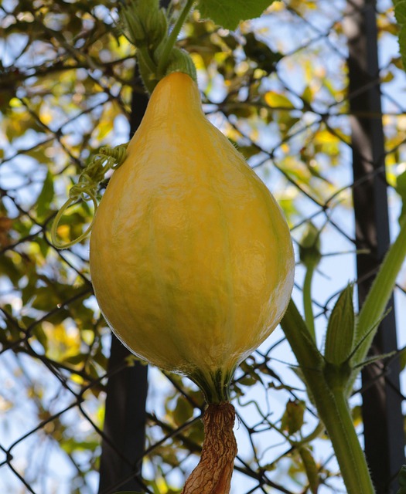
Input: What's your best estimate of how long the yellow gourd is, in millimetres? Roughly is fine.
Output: 110 mm
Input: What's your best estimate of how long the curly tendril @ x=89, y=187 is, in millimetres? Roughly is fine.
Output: 45 mm
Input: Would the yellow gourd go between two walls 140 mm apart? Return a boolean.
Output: true
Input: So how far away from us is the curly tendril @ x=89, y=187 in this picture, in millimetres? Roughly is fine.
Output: 413 mm
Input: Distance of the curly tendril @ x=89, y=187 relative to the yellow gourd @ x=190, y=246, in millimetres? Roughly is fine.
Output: 66 mm
